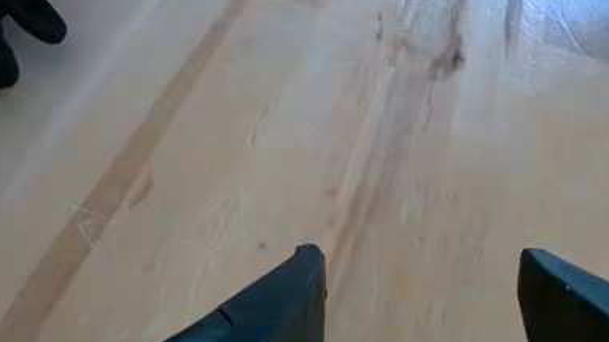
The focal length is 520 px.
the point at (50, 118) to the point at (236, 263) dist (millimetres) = 116
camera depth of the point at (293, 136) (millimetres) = 256
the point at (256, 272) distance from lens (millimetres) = 217
